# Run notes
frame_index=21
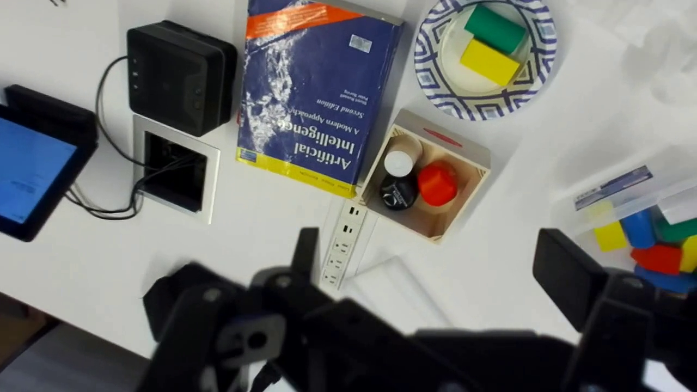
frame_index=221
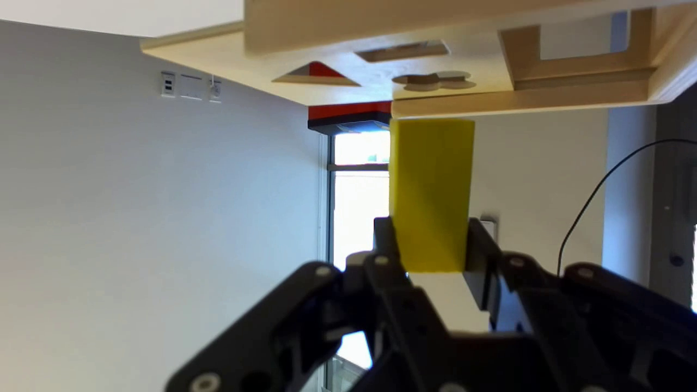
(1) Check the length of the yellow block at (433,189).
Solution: 6.1 cm.
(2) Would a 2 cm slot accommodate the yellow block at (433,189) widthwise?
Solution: No.
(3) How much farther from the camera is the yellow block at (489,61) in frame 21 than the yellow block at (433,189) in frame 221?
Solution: 29.8 cm.
